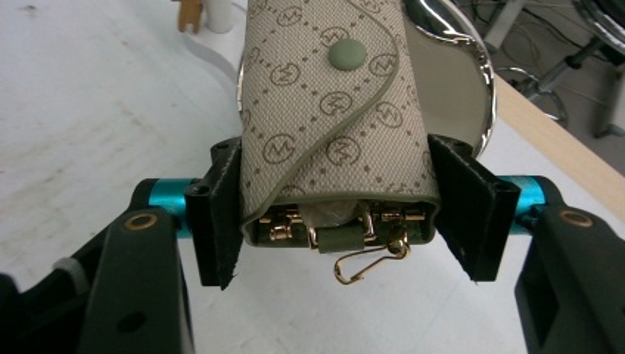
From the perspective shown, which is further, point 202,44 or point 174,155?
point 202,44

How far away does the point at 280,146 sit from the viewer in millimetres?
93

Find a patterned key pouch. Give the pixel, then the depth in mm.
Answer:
[335,111], 94 mm

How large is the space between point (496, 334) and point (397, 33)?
202mm

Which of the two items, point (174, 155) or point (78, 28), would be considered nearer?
point (174, 155)

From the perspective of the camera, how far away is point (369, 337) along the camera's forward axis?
0.624ft

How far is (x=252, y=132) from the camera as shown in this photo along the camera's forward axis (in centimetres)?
9.7

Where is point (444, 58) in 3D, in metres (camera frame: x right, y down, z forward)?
(0.063, -0.056, 0.152)

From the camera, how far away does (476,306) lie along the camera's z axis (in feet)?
0.699

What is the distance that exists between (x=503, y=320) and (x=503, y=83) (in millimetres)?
248

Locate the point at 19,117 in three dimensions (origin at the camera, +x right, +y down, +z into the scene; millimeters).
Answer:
(-189, -38, 206)

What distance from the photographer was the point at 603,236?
66mm

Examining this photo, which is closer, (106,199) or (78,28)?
(106,199)

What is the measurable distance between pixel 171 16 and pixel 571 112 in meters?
1.553

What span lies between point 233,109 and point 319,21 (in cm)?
14.3

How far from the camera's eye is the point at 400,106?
0.098 meters

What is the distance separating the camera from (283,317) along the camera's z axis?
184mm

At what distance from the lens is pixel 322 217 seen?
9.5 cm
